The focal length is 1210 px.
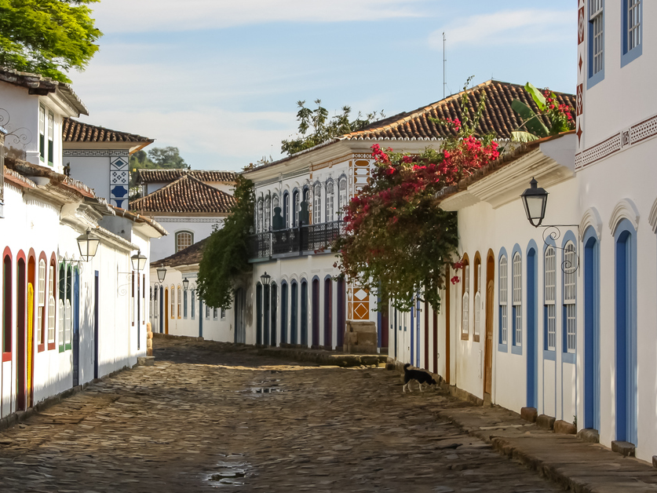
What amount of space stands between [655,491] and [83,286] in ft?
52.7

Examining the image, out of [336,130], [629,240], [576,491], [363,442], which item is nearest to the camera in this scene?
[576,491]

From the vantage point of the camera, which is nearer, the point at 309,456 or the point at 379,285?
the point at 309,456

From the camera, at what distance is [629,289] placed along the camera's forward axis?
12.4 metres

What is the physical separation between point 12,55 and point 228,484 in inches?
806

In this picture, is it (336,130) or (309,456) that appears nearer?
(309,456)

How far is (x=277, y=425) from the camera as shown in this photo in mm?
17612

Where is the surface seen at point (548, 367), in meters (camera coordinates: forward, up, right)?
(15.67, -1.55, 2.80)

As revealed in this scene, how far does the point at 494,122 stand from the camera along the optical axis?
115ft

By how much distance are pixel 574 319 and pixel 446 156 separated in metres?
9.22

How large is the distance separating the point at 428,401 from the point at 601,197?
8.28 m

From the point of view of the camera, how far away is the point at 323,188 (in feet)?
129

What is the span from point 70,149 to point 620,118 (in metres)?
25.4

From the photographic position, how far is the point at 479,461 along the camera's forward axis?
41.4ft

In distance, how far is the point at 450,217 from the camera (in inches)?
908

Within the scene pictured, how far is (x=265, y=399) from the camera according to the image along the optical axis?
22.5m

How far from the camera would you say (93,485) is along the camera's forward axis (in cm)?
1129

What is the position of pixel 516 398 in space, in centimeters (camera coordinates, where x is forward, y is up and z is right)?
(1736, -215, 265)

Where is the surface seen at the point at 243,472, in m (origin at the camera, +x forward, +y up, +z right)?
(12.63, -2.36, -0.88)

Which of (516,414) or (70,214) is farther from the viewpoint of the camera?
(70,214)

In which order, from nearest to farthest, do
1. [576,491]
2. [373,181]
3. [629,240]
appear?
1. [576,491]
2. [629,240]
3. [373,181]

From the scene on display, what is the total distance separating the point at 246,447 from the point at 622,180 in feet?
18.6

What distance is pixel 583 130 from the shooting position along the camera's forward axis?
13963 millimetres
